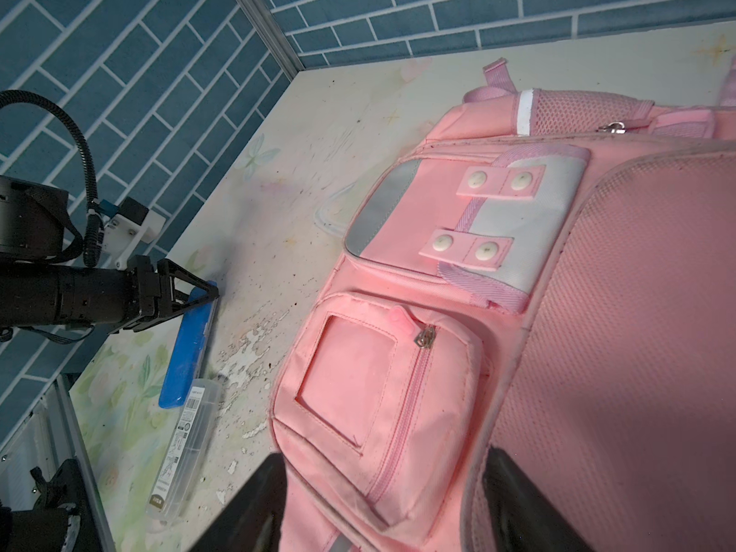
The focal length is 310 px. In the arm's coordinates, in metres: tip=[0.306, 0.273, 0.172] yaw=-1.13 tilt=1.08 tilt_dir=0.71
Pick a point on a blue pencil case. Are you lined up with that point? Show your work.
Blue pencil case: pixel (187, 353)
Spot straight below the gripper: (444, 474)
Offset right in the picture ≈ -0.336 m
Offset up in the picture ≈ 0.130 m
Picture right, in the arm's axes = (cos(yaw), sin(yaw)) = (cos(-1.13), sin(-1.13)) = (0.427, -0.904)
Picture up, in the arm's axes = (-sin(yaw), cos(yaw)) = (0.904, 0.427)
Move = offset right * picture right + offset up * picture up = -0.336 * (0.427, -0.904) + 0.130 * (0.904, 0.427) = (-0.026, 0.359) m
Target = tip + move = (0.306, 0.273) + (-0.026, 0.359) = (0.280, 0.632) m
Length of the move = sqrt((-0.026)^2 + 0.359^2) = 0.360 m
Lined up (within 0.02 m)? 0.360 >= 0.02, so no
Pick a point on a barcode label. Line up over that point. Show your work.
Barcode label: pixel (180, 442)
Spot straight below the gripper: (444, 474)
Offset right in the picture ≈ -0.304 m
Offset up in the picture ≈ 0.032 m
Picture right, in the arm's axes = (cos(yaw), sin(yaw)) = (cos(-1.13), sin(-1.13)) = (0.427, -0.904)
Picture up, in the arm's axes = (-sin(yaw), cos(yaw)) = (0.904, 0.427)
Move = offset right * picture right + offset up * picture up = -0.304 * (0.427, -0.904) + 0.032 * (0.904, 0.427) = (-0.101, 0.288) m
Target = tip + move = (0.306, 0.273) + (-0.101, 0.288) = (0.205, 0.561) m
Length of the move = sqrt((-0.101)^2 + 0.288^2) = 0.305 m
Already lined up (within 0.02 m)? 0.305 >= 0.02, so no
